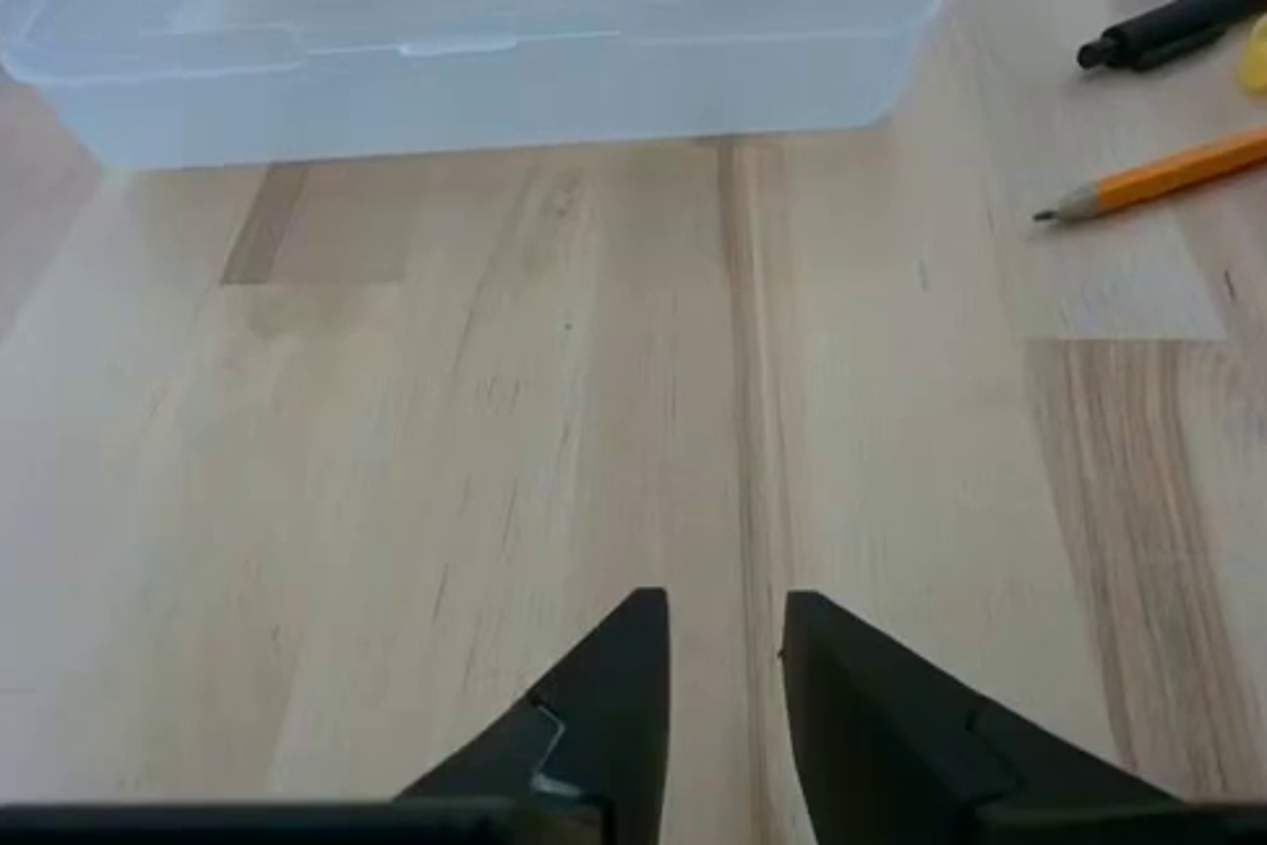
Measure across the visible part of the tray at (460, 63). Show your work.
Physical size ~ 21.4 cm
Opposite edges: (29, 84), (903, 84)
Size in pixels = 903 - 29 = 874 px
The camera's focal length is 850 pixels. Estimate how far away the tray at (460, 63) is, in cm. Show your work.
Depth = focal length * physical size / size in pixels = 850 * 21.4 / 874 = 20.8 cm
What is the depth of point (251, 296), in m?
0.19
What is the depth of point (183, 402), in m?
0.18
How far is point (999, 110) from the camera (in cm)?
21.8
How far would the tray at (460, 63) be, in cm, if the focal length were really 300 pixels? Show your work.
Depth = focal length * physical size / size in pixels = 300 * 21.4 / 874 = 7.3 cm
